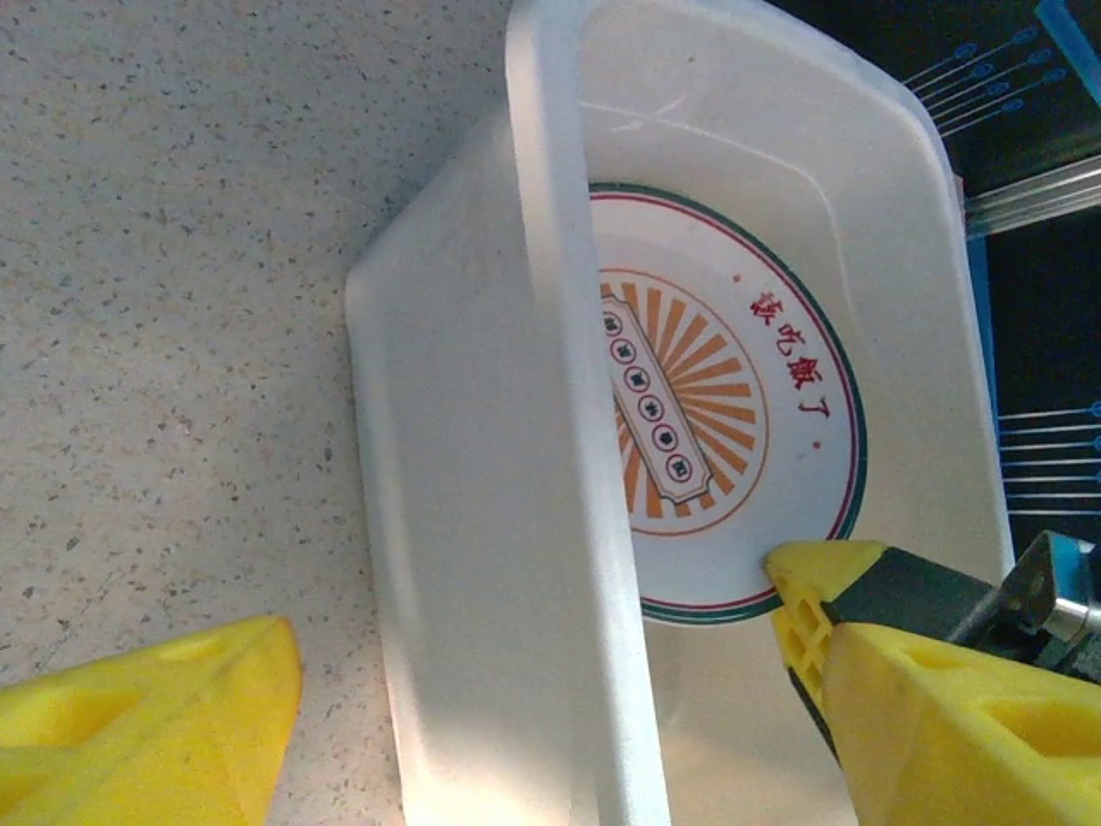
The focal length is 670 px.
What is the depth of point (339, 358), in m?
0.30
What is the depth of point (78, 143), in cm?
24.4
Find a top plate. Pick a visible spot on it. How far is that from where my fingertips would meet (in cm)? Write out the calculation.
Where the fingertips would meet: at (559, 658), depth ~ 9.3 cm
Top plate: at (723, 396), depth ~ 27.5 cm
Ahead = object depth - fingertip depth = 27.5 - 9.3 = 18.2 cm
Right of the fingertips ~ 7.0 cm
Down from the fingertips ~ -4.1 cm
Total distance = sqrt(ahead**2 + right**2 + down**2) = sqrt(18.2**2 + 7.0**2 + (-4.1)**2) = 19.9 cm
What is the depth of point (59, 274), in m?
0.24
